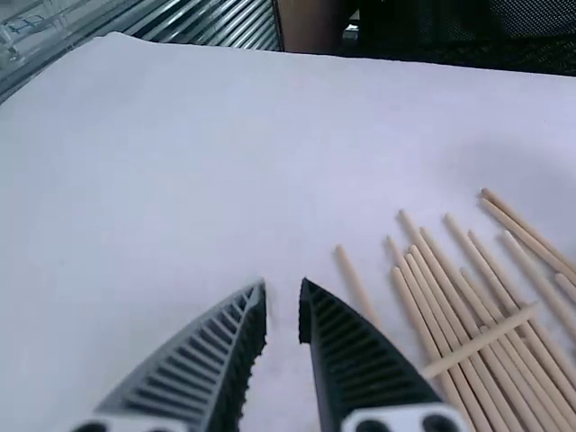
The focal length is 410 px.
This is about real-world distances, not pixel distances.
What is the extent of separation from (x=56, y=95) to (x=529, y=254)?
18.25 inches

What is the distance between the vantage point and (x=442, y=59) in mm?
668

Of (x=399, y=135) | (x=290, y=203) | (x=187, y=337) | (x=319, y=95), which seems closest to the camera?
(x=187, y=337)

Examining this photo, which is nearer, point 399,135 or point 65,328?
point 65,328

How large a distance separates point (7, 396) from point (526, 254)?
0.997 ft

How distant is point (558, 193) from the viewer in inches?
10.94

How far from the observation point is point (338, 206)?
288 millimetres

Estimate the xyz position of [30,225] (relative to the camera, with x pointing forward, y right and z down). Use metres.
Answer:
(0.305, -0.193, 0.007)

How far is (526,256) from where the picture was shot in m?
0.242

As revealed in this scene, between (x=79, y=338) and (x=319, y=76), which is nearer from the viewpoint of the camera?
(x=79, y=338)

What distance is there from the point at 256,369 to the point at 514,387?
0.412 feet

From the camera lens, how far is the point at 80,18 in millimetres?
578

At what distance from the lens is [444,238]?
0.853ft

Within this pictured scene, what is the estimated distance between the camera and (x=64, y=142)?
1.228ft

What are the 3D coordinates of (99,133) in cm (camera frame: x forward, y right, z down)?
(37.9, -17.6, -7.7)

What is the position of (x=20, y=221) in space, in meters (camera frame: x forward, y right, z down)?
(0.308, -0.203, 0.004)

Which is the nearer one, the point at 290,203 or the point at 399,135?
the point at 290,203

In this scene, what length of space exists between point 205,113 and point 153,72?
11.3 centimetres

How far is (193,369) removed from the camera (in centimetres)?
9.1

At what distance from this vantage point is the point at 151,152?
0.353 m

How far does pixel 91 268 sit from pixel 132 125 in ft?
0.543

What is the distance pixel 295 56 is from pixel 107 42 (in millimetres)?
248

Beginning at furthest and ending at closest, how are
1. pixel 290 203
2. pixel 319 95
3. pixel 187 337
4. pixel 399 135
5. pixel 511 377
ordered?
pixel 319 95
pixel 399 135
pixel 290 203
pixel 511 377
pixel 187 337
